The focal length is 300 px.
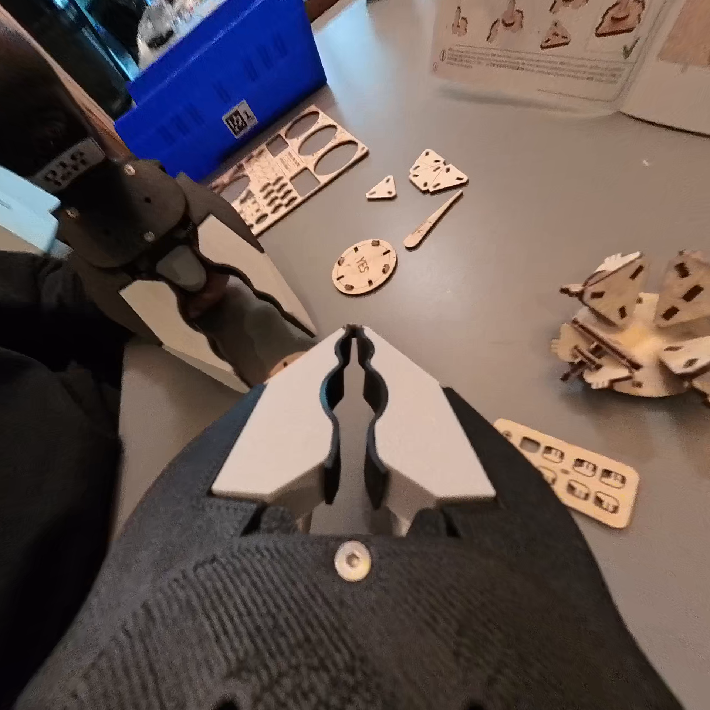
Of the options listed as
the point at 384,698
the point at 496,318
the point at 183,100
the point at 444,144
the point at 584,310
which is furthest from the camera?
the point at 183,100

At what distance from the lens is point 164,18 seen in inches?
50.52

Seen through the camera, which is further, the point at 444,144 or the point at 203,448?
the point at 444,144

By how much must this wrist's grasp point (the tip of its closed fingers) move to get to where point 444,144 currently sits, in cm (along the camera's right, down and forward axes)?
(7.9, -17.0, 10.8)

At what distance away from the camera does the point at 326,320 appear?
226mm

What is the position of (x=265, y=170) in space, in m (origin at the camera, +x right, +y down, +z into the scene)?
(-0.113, -0.232, 0.374)

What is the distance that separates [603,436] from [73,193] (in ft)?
1.01

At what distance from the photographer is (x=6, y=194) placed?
280.1 cm

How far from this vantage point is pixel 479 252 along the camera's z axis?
19.8 cm

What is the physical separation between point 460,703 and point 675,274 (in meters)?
0.17

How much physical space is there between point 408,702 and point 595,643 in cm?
2.7

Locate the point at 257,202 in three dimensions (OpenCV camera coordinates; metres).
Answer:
(-0.114, -0.179, 0.349)

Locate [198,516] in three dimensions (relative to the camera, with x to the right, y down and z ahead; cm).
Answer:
(-3.1, 3.2, 6.0)

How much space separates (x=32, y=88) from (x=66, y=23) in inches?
93.37

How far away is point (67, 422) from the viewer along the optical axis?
9.73 inches

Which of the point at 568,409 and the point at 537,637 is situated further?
the point at 568,409

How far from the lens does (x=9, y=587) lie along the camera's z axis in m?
0.17

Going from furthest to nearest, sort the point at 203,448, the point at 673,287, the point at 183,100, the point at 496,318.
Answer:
the point at 183,100
the point at 496,318
the point at 673,287
the point at 203,448

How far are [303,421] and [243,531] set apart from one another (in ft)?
0.10

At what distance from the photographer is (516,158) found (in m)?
0.22

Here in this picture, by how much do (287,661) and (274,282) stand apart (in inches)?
7.39

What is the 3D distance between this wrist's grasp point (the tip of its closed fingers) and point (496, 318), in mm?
85

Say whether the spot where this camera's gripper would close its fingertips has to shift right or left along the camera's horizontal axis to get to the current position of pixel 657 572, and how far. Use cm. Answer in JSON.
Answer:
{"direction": "right", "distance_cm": 10.8}

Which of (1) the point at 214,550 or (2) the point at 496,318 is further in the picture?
(2) the point at 496,318

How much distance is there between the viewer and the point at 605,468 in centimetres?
12.2

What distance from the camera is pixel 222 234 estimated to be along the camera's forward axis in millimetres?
194

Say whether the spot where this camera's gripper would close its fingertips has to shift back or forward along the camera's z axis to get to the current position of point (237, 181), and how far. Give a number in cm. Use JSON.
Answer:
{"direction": "forward", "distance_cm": 24.9}
